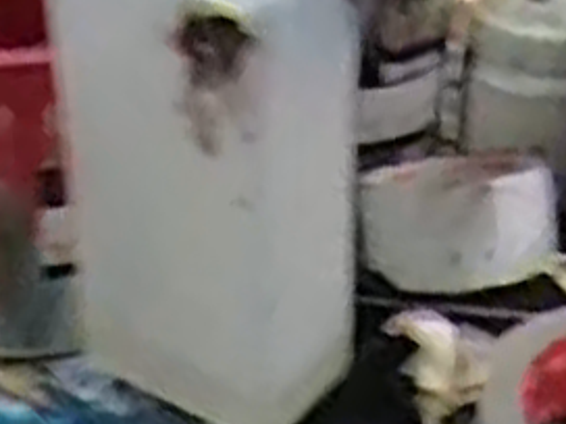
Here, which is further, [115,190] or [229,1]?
[115,190]

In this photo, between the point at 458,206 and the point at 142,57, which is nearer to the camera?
the point at 142,57

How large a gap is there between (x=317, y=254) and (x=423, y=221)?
3.58 inches

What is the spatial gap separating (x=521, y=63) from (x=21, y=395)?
26.5cm

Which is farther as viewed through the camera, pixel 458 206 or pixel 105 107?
pixel 458 206

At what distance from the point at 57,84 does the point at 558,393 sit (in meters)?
0.226

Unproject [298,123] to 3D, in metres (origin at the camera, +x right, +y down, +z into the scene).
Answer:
(0.006, -0.031, 0.550)

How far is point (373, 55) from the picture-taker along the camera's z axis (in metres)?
0.677

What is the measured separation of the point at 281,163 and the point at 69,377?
157 millimetres

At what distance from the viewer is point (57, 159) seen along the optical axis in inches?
23.39

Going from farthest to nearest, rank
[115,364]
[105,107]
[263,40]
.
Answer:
[115,364] > [105,107] > [263,40]

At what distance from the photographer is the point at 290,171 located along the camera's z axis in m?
0.555

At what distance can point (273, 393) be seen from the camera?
0.605 m

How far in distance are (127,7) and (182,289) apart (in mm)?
120

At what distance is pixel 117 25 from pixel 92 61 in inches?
0.93

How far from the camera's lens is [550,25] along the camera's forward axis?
2.306ft

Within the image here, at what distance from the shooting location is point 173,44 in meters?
0.524

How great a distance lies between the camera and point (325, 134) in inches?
22.40

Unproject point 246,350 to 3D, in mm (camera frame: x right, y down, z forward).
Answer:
(-14, 53, 593)

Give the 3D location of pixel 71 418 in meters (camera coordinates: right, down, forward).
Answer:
(-0.087, 0.085, 0.641)

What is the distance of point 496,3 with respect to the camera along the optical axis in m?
0.717

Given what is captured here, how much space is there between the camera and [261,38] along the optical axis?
506 mm

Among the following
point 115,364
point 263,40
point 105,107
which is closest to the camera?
point 263,40
